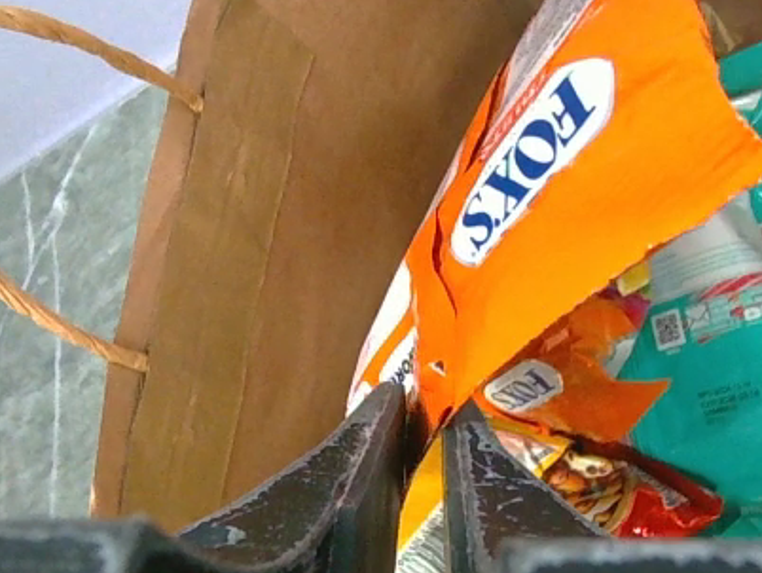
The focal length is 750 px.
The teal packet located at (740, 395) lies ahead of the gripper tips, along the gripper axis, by 5cm.
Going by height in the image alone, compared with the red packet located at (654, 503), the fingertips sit higher.
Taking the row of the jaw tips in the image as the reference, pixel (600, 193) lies above it.
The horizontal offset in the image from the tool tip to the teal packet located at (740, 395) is 9cm to the right.
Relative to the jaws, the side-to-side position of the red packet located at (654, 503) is 6cm to the right.
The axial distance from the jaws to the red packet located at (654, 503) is 3cm.
